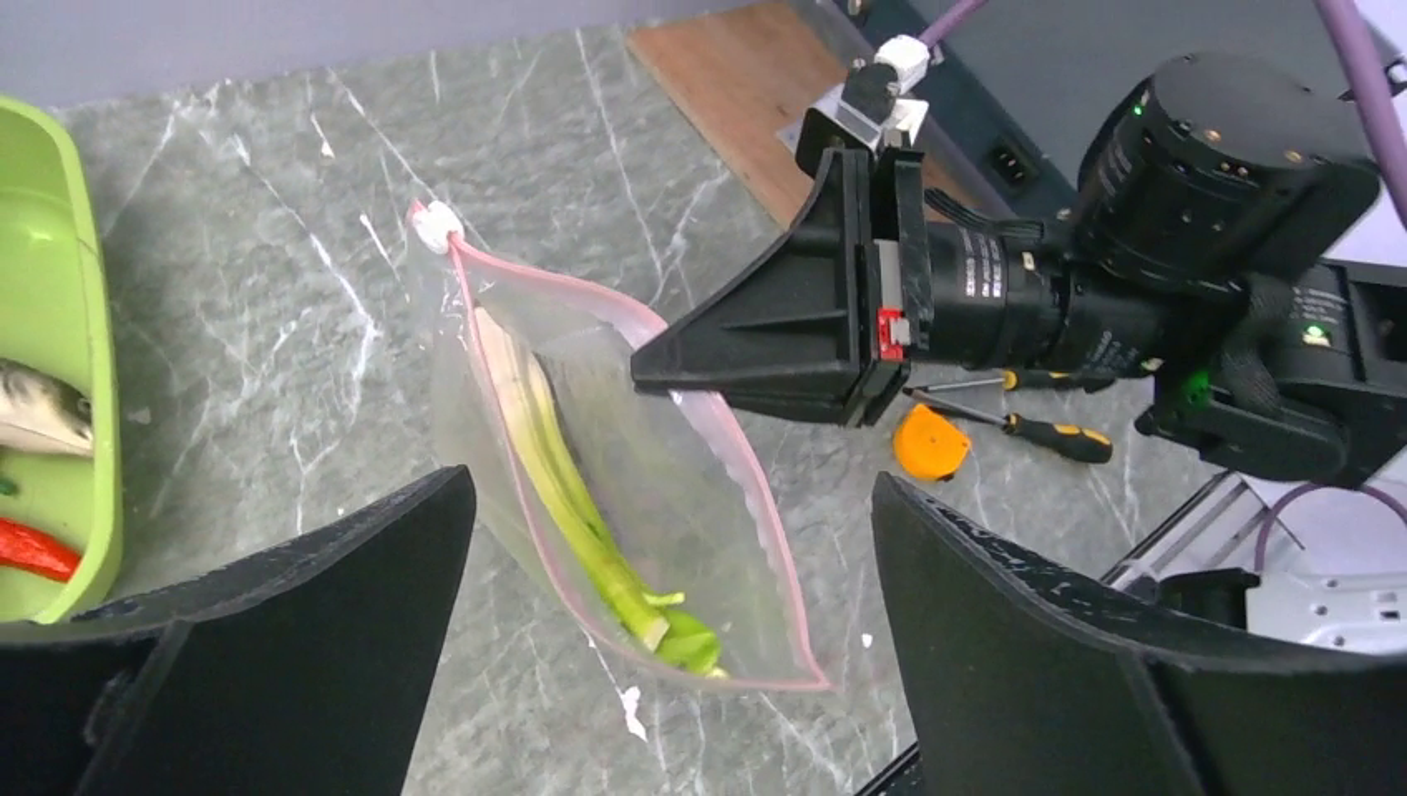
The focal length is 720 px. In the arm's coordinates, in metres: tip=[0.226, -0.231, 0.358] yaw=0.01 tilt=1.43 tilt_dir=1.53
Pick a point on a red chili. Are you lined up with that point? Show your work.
Red chili: pixel (37, 554)
Going straight down, the gripper lands at: (519, 705)
Gap right in the image ≈ -0.263 m
Gap up in the image ≈ 0.059 m
Image right, in the arm's axes = (cos(yaw), sin(yaw)) = (cos(0.01), sin(0.01)) = (1.000, 0.010)
Image up, in the arm's axes = (-sin(yaw), cos(yaw)) = (-0.010, 1.000)
Move = gap right × image right + gap up × image up = -0.263 × (1.000, 0.010) + 0.059 × (-0.010, 1.000) = (-0.264, 0.056) m
Goal = tip + move = (0.226, -0.231) + (-0.264, 0.056) = (-0.038, -0.175) m
Length of the move = √((-0.264)² + 0.056²) = 0.270 m
Lined up (within 0.02 m)? 0.270 ≥ 0.02, so no
